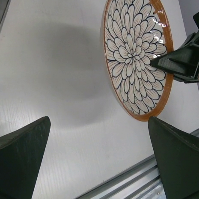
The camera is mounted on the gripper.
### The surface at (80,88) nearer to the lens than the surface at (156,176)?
yes

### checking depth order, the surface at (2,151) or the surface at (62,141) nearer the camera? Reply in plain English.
It's the surface at (2,151).

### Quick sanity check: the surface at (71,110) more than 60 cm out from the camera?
no

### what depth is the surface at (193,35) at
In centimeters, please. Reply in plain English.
The camera is 32.4 cm from the surface at (193,35).

